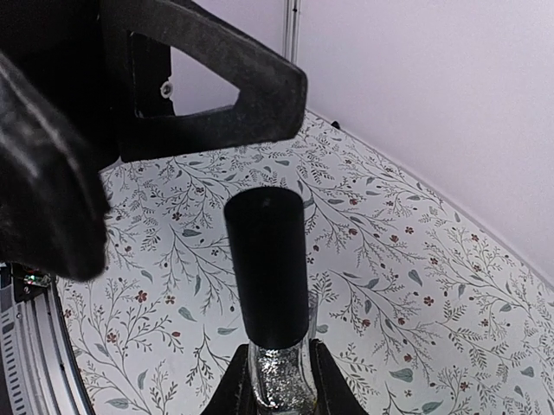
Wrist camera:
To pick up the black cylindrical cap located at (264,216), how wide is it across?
Approximately 13 millimeters.
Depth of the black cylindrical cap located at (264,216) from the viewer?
I'd say 48 millimeters.
